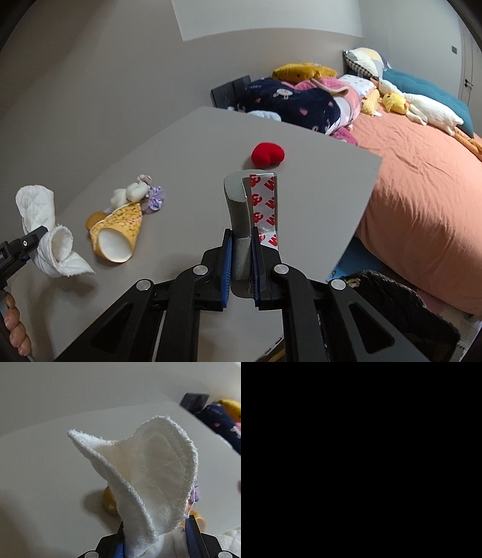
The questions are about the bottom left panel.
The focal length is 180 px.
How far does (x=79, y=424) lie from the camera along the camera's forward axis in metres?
0.345

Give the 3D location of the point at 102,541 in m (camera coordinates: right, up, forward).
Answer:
(-0.011, -0.043, 0.092)

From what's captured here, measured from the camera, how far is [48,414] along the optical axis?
0.323 meters

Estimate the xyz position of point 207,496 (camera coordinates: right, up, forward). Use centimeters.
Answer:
(15.1, -6.3, 28.9)

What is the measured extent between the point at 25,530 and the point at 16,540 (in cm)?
1.8

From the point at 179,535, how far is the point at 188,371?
1.703ft

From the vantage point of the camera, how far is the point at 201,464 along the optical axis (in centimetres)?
35.3

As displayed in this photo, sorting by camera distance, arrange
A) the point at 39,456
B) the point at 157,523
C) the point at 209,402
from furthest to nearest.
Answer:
the point at 209,402
the point at 39,456
the point at 157,523

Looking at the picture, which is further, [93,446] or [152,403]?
[152,403]

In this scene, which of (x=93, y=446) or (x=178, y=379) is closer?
(x=93, y=446)

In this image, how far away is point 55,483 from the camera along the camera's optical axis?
0.788 feet

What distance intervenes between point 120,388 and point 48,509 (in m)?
0.296

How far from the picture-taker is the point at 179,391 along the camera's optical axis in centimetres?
53.5

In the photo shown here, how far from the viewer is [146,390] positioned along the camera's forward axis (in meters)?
0.445

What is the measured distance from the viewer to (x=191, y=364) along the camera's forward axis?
1.509ft

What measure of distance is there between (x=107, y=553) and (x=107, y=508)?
0.480ft

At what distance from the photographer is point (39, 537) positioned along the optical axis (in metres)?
0.181

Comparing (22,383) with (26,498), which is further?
(22,383)

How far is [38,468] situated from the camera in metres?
0.251

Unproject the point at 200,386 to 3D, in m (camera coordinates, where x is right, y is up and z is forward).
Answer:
(0.273, 0.275, 0.582)

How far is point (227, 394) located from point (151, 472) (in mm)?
955

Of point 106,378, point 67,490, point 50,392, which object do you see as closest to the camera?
point 67,490

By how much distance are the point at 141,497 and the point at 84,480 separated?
7.19 inches
